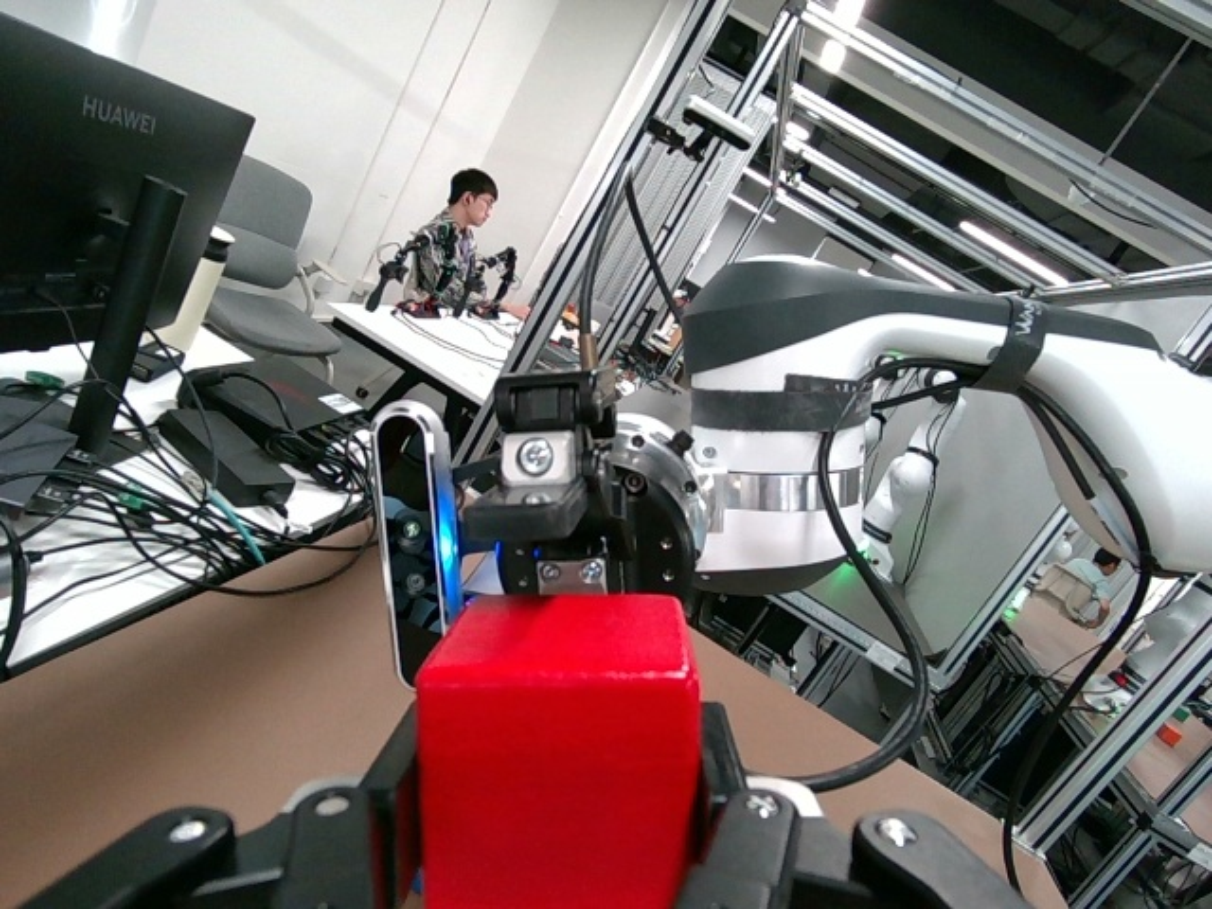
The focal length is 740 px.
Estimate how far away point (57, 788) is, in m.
0.51
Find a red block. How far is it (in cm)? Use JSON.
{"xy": [557, 701], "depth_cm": 12.9}
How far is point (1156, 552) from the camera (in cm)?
40.3
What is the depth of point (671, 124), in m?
1.19
